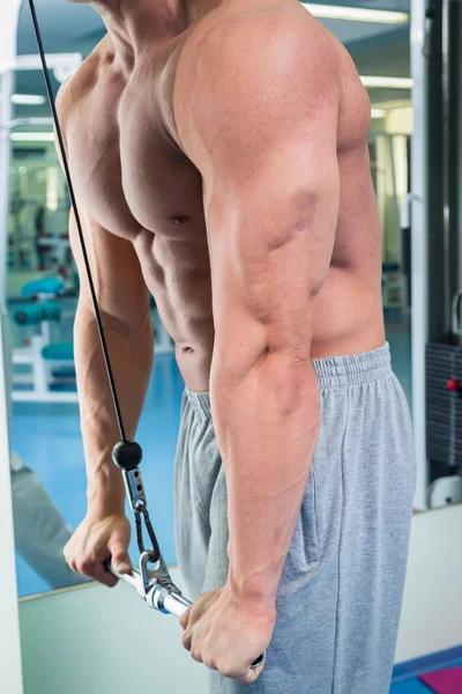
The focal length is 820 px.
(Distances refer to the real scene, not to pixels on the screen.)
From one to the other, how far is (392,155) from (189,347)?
4.80 ft

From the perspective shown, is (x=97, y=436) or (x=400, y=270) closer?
(x=97, y=436)

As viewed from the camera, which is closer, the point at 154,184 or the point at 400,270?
the point at 154,184

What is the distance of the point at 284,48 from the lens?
3.00ft

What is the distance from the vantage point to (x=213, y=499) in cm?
123

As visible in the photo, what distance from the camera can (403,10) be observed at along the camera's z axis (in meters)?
2.47

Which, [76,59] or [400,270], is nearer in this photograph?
[76,59]

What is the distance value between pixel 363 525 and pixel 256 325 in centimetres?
41

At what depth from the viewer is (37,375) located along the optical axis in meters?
2.01

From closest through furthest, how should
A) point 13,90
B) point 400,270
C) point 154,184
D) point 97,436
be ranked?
point 154,184 < point 97,436 < point 13,90 < point 400,270

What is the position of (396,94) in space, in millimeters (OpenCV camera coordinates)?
(501, -763, 2486)

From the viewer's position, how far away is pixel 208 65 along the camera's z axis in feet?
3.07

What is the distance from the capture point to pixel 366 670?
1.22 metres

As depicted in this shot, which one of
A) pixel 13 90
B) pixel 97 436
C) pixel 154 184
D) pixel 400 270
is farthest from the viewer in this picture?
pixel 400 270

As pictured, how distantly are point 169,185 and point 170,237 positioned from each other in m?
0.10

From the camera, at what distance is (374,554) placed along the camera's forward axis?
1198 millimetres

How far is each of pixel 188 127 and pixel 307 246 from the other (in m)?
0.20

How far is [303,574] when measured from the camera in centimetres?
112

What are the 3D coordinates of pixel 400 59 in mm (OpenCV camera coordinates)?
(510, -866, 2480)

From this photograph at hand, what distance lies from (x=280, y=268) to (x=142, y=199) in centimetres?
28

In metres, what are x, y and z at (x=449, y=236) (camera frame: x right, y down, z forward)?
(0.71, -0.36, 2.67)

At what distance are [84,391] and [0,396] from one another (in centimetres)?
22

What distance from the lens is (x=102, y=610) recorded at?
6.88 ft
